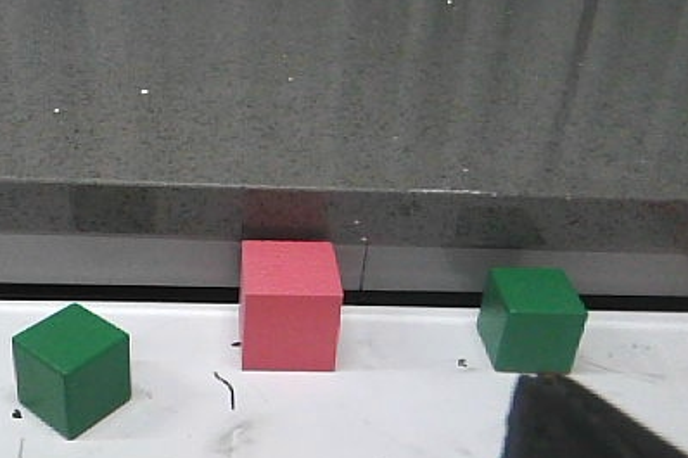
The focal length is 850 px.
1. Sweeping the gripper from the image's left edge toward its right edge, which object does it meet first, the pink block at (293, 294) or the green cube at (73, 355)?
Options: the green cube | the pink block
the green cube
2. To drag a cursor across this photo from the pink block at (293, 294) to the green cube at (73, 355), which way would you move the mouse, left or right?
Options: left | right
left
